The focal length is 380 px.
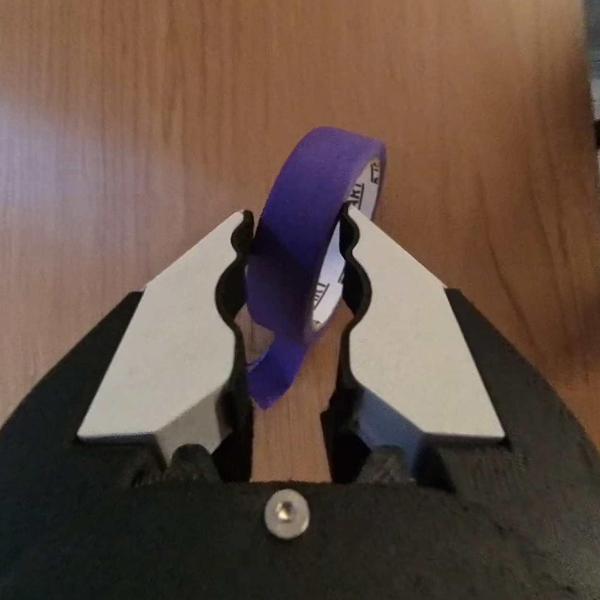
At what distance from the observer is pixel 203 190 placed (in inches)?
8.86

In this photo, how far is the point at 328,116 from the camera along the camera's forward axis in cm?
21.5

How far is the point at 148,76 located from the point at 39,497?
0.242 metres

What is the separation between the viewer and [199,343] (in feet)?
0.268

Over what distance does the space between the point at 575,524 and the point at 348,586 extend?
3.3 cm

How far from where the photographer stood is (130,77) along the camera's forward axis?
224 millimetres

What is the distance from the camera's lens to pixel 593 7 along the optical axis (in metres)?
1.239

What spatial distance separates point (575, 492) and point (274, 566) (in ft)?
0.145

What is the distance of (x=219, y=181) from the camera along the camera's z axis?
224mm

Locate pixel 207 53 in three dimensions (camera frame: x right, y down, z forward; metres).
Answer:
(-0.058, -0.155, 0.218)

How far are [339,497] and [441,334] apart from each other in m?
0.042

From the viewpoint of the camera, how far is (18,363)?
24.3cm

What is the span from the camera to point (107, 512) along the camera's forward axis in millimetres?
55

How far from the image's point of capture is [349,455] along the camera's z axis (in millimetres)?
223

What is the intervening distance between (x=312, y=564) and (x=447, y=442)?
0.094ft

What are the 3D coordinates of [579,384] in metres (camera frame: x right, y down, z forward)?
(0.149, 0.042, 0.214)

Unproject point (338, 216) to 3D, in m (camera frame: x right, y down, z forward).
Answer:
(0.013, -0.030, 0.129)
